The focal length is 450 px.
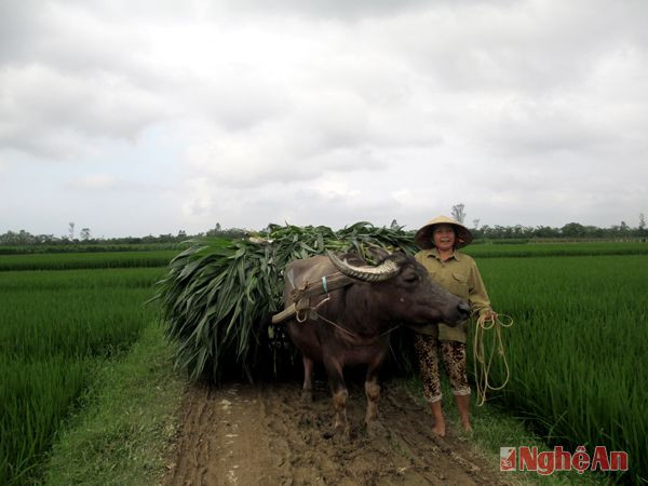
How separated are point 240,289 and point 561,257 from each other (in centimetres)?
2260

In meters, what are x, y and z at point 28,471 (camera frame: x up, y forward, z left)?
(-1.49, 2.90, 1.92)

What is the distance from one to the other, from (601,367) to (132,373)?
4.61 metres

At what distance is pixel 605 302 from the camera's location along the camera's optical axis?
22.6 feet

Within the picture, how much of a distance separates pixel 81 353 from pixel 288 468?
3.84 metres

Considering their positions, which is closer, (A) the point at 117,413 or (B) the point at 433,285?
(B) the point at 433,285

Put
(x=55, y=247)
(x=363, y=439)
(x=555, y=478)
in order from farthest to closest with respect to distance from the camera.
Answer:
1. (x=55, y=247)
2. (x=363, y=439)
3. (x=555, y=478)

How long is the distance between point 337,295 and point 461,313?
0.98 meters

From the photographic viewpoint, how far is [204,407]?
4.07 meters

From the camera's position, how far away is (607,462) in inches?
109

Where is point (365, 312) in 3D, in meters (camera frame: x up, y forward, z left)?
(-0.51, 3.26, -0.30)

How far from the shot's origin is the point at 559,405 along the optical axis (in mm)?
3281

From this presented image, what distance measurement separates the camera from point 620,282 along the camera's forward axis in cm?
1005

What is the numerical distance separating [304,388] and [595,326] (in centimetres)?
346

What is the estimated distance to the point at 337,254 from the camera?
4.00 metres

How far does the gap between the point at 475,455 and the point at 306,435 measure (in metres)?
1.25

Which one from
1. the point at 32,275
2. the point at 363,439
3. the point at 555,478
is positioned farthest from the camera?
the point at 32,275

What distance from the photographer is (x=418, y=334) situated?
362cm

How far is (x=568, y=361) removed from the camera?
389cm

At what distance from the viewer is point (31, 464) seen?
2953 mm

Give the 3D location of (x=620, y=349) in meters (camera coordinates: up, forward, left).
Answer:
(-1.03, 4.34, -2.88)

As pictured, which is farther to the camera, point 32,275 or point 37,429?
point 32,275

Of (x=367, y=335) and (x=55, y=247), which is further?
(x=55, y=247)
